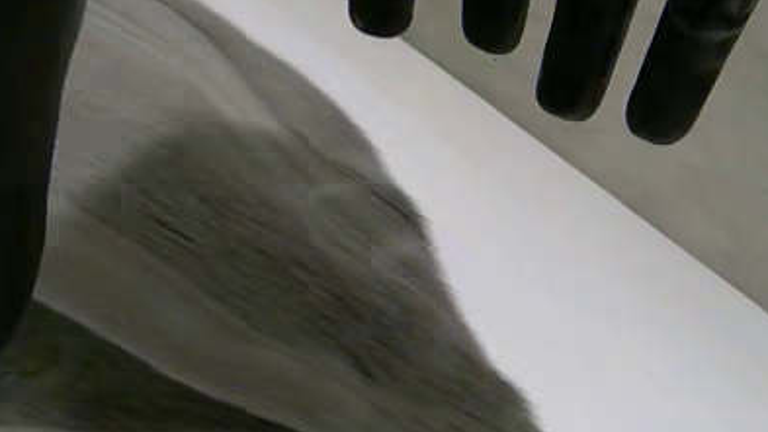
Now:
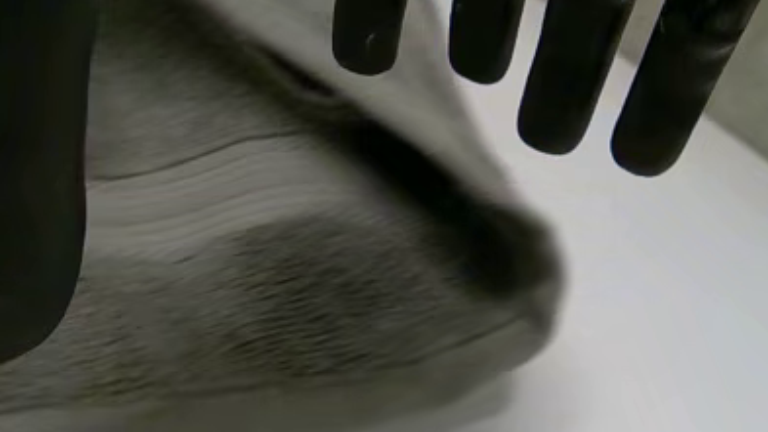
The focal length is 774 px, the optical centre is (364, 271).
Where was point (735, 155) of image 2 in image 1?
[436, 83]
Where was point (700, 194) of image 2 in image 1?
[384, 116]
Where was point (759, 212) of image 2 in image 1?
[444, 132]
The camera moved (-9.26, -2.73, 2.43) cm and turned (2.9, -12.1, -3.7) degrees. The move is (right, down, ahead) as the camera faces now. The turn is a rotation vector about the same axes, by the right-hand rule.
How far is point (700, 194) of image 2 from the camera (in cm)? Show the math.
Match in image 1: (384, 116)
Lens distortion: small
Without the rotation = (384, 116) rotated by (-2.9, 12.1, 3.7) degrees = (559, 160)
Disparity in x = 559 - 700 = -141 px
Pixels from centre = 559 - 364 = 195 px
Depth = (focal length * move right - pixels from centre * move ahead) / disparity = (774 * (-9.26) - 195 * 2.43) / (-141) = (-7167.24 - 473.85) / (-141) = -7641.09 / (-141) = 54.2 cm
